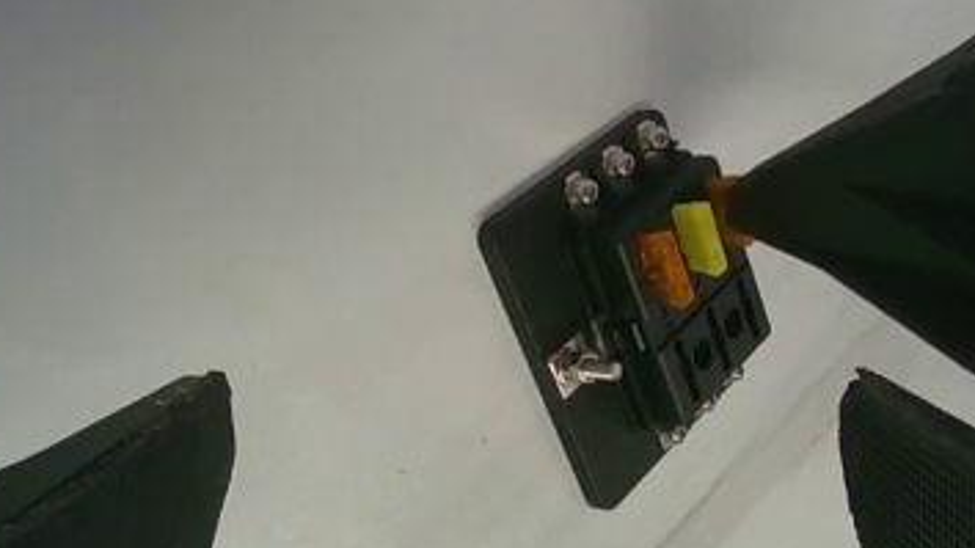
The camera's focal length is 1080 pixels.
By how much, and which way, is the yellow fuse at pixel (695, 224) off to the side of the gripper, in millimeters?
right 46

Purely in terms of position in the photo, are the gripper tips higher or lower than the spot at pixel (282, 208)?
lower

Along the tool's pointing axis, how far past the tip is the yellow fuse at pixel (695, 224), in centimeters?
9.5

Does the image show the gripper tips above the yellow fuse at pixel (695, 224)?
no

